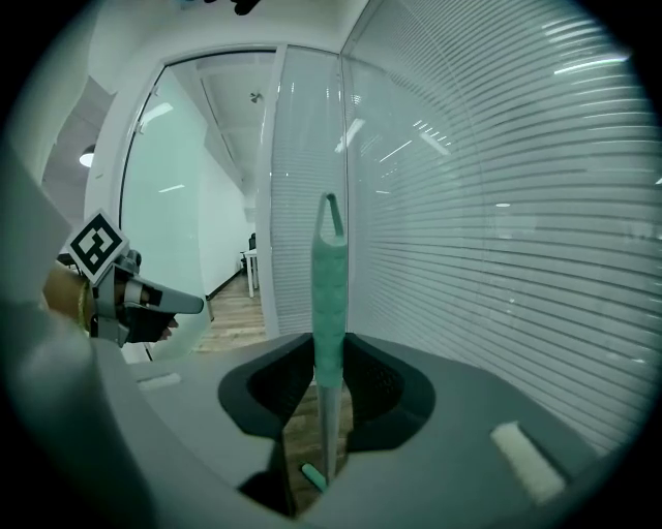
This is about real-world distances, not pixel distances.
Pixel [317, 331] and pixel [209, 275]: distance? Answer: around 3.319 metres
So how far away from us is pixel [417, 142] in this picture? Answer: around 0.375 metres
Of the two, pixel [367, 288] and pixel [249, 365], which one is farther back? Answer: pixel [367, 288]
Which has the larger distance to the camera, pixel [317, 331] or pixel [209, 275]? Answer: pixel [209, 275]
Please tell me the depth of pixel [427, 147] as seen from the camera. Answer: around 0.346 metres
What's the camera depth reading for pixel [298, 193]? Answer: around 0.757 metres
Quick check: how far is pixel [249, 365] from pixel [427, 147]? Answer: around 0.555 metres
